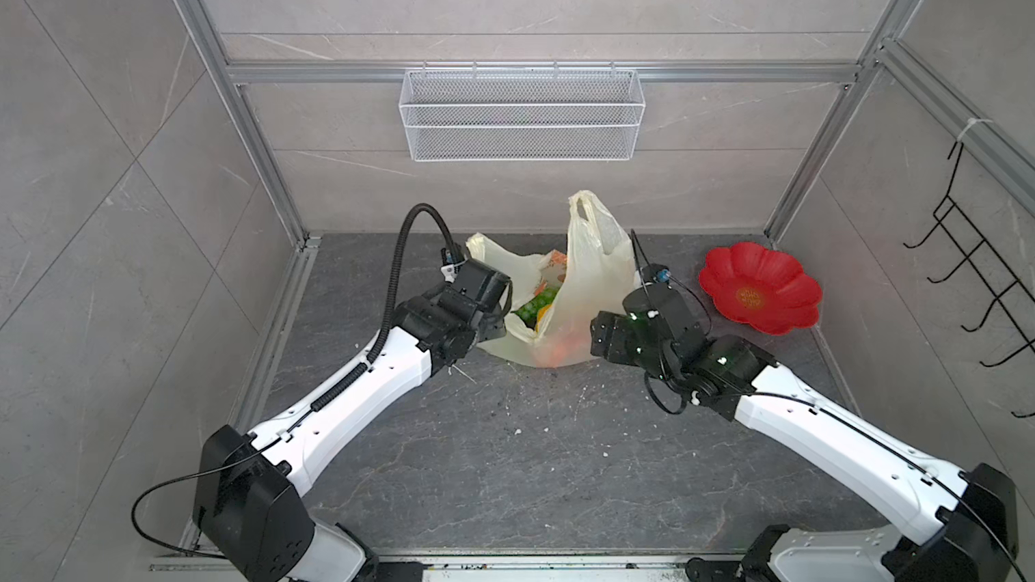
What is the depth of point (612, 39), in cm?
89.8
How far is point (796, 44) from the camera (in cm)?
90.6
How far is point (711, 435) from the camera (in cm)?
91.4
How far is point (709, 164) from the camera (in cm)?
111.4
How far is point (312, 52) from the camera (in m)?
0.92
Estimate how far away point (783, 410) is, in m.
0.49
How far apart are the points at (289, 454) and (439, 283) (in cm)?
71.7
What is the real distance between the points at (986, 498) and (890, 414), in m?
0.58
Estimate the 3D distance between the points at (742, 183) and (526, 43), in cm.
60.9
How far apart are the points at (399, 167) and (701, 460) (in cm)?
85.4
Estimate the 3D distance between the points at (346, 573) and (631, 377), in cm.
59.5
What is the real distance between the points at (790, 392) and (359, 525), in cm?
67.9
